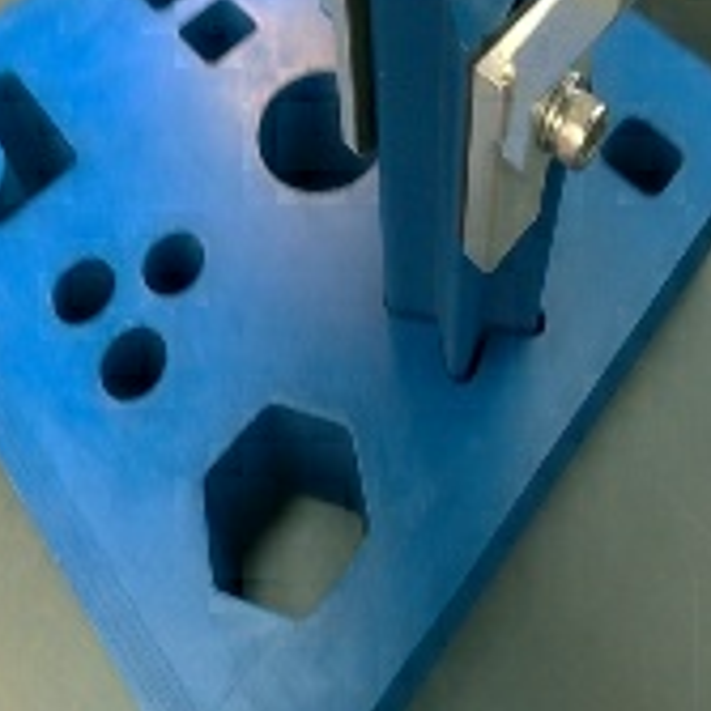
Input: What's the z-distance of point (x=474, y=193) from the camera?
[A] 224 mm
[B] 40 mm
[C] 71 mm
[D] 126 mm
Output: [D] 126 mm
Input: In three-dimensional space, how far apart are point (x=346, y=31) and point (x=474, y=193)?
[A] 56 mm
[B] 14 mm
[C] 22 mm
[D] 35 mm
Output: [D] 35 mm
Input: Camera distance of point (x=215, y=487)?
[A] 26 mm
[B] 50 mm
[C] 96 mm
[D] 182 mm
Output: [D] 182 mm
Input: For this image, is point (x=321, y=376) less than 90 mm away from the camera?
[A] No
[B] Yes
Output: [A] No
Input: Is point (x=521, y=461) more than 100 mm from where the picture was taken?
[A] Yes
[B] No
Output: [A] Yes
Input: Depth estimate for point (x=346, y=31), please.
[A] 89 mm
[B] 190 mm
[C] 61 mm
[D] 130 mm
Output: [D] 130 mm
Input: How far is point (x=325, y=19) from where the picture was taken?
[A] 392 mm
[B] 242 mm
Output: [B] 242 mm
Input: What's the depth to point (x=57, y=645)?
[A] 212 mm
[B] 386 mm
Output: [A] 212 mm
